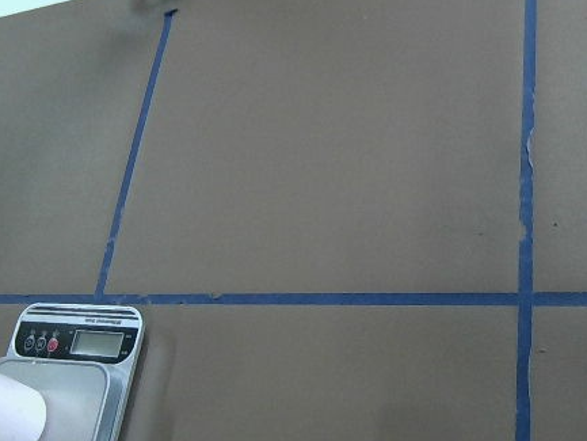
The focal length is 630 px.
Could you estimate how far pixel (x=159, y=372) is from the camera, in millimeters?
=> 543
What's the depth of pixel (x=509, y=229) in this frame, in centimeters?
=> 46.3
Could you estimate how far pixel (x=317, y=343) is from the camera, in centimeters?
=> 49.1
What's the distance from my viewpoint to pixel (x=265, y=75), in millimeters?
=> 638
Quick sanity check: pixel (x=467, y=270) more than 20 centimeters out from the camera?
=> yes
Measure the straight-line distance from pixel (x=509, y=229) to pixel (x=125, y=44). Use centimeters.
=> 50.4
